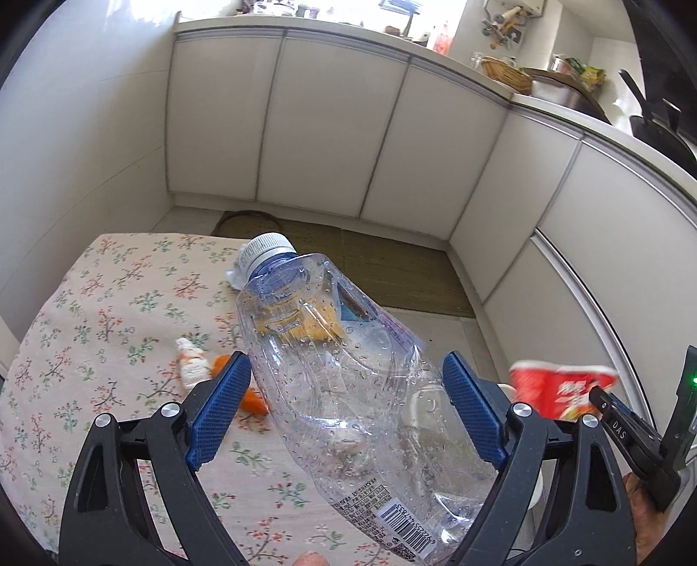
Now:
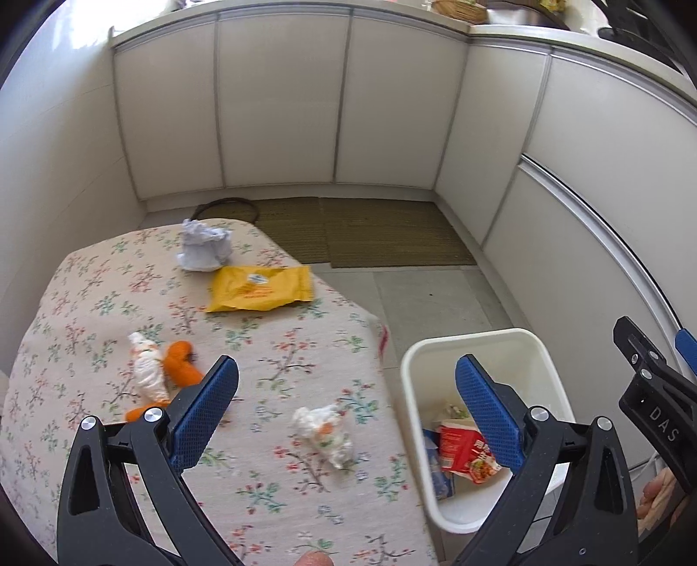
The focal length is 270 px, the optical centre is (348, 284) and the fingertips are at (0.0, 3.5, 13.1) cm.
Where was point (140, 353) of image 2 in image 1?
[190, 359]
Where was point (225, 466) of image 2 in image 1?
[260, 467]
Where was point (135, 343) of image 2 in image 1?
[185, 349]
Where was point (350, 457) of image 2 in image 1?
[367, 469]
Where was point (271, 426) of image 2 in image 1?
[305, 437]
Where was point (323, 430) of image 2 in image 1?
[353, 445]
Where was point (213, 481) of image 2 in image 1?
[248, 478]
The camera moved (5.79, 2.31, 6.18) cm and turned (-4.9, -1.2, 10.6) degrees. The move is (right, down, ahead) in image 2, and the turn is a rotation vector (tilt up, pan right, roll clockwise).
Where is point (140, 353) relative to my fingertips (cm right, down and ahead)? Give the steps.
Same point in image 1: (190, 359)
Lens distortion: too large to triangulate
Depth ≈ 21.2 cm
Right of the camera ≈ -21.8 cm
Down from the camera ≈ 7.2 cm
From the fingertips = (right, down, depth) - fingertips = (-21.8, 7.2, 21.2) - (0.0, 3.5, 13.1) = (-21.8, 3.7, 8.1) cm
Would the fingertips close on that exact spot? no
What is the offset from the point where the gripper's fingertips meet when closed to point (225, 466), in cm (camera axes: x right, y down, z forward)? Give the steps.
Same point in image 1: (260, 467)
Lens distortion: too large to triangulate
Depth ≈ 17.9 cm
Right of the camera ≈ -10.9 cm
Down from the camera ≈ 16.1 cm
From the fingertips = (right, down, depth) - fingertips = (-10.9, 16.1, 17.9) - (0.0, 3.5, 13.1) = (-10.9, 12.6, 4.8) cm
Would the fingertips close on that exact spot? no
